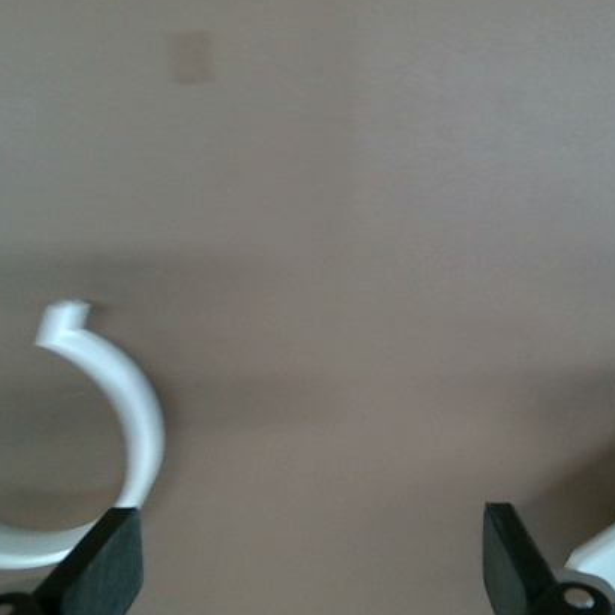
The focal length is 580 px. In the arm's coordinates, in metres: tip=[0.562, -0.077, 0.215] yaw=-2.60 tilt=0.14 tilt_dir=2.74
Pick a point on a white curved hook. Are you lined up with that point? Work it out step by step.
White curved hook: pixel (124, 410)
Going straight down, the gripper lands at: (308, 324)
Error right in the image: about -0.123 m
Error up in the image: about -0.052 m
Image right, in the arm's axes = (cos(yaw), sin(yaw)) = (cos(-2.60), sin(-2.60)) = (-0.857, -0.516)
Image up, in the arm's axes = (-sin(yaw), cos(yaw)) = (0.516, -0.857)
Move = error right * image right + error up * image up = -0.123 * (-0.857, -0.516) + (-0.052) * (0.516, -0.857) = (0.079, 0.108) m
Target = tip + move = (0.562, -0.077) + (0.079, 0.108) = (0.641, 0.031) m
Length of the move = sqrt(0.079^2 + 0.108^2) = 0.134 m
Lined up (within 0.02 m)? 0.134 >= 0.02, so no
